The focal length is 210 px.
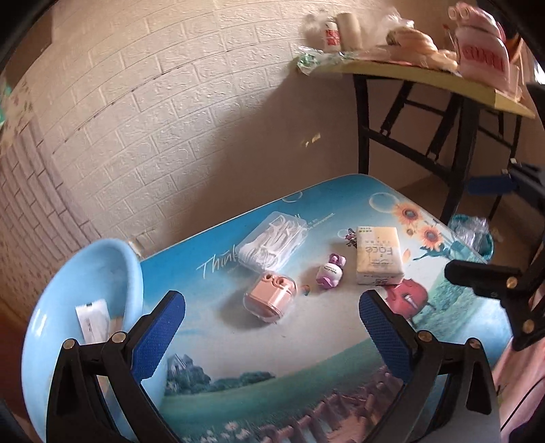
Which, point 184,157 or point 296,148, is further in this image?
point 296,148

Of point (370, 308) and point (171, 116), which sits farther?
point (171, 116)

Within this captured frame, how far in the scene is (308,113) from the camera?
63.6 centimetres

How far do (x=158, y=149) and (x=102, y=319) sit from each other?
1.772ft

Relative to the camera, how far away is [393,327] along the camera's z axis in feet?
0.234

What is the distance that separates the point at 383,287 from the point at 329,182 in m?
0.212

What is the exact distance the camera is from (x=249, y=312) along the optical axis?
197 millimetres

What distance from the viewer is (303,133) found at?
677 mm

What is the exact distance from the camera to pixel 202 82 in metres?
0.475

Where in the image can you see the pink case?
(271, 300)

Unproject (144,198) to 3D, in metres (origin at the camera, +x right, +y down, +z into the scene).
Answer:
(-0.446, -0.114, 0.633)

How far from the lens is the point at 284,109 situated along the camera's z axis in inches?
23.80

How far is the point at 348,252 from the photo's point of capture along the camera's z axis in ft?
0.736

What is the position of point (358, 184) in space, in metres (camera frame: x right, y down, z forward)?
(0.143, -0.076, 0.318)

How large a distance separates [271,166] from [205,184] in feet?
0.793

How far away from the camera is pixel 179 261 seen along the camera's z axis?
27.7 centimetres

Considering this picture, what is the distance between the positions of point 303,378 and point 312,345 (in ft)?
0.104

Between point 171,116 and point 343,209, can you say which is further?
point 171,116

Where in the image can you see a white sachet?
(93, 320)
